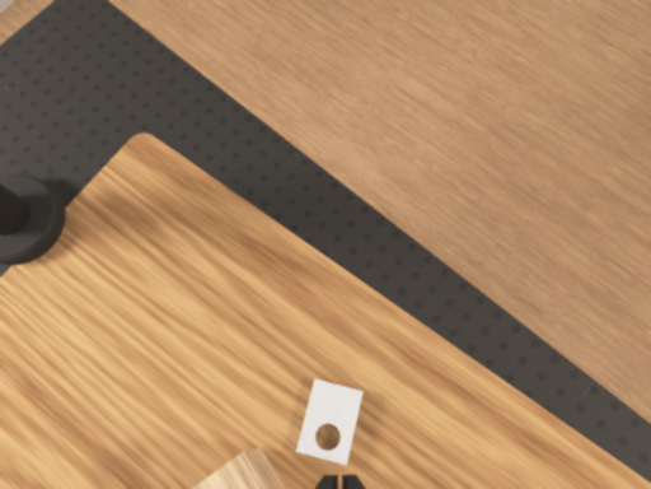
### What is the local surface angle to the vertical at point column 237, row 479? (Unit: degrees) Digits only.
90

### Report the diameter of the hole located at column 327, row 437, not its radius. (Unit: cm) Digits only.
2

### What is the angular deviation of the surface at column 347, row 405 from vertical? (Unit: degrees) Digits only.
90

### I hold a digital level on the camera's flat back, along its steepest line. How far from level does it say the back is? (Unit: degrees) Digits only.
19

